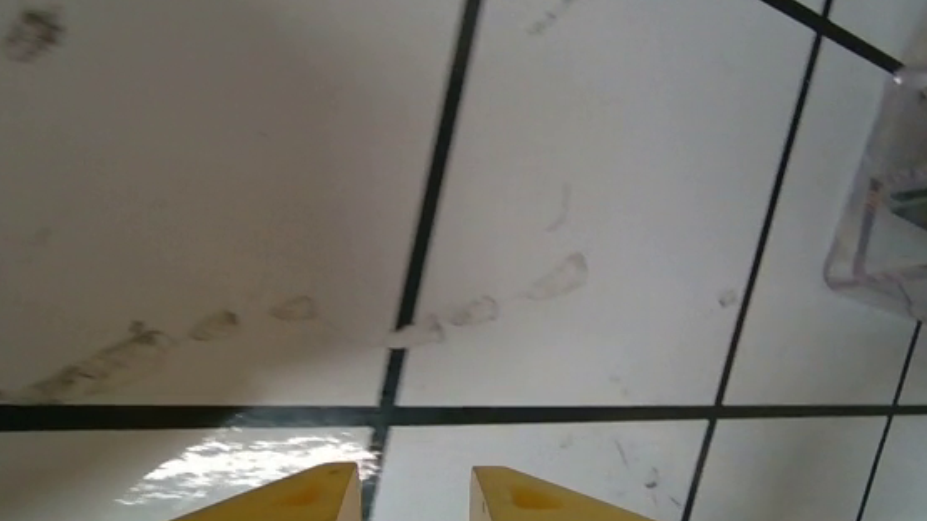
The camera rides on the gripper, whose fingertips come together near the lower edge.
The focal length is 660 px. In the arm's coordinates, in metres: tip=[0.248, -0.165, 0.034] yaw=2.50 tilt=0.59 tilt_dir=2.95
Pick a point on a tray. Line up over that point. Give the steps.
Tray: pixel (891, 212)
Spot straight below the gripper: (338, 424)
Gap right in the picture ≈ 0.162 m
Gap up in the picture ≈ 0.026 m
Picture right, in the arm's axes = (cos(yaw), sin(yaw)) = (cos(2.50), sin(2.50)) = (-0.801, 0.598)
Picture up, in the arm's axes = (-sin(yaw), cos(yaw)) = (-0.598, -0.801)
Move = gap right · picture right + gap up · picture up = 0.162 · (-0.801, 0.598) + 0.026 · (-0.598, -0.801) = (-0.145, 0.076) m
Target = tip + move = (0.248, -0.165) + (-0.145, 0.076) = (0.103, -0.089) m
Length of the move = √((-0.145)² + 0.076²) = 0.164 m
Lined up before the move (within 0.02 m)? 0.164 ≥ 0.02, so no
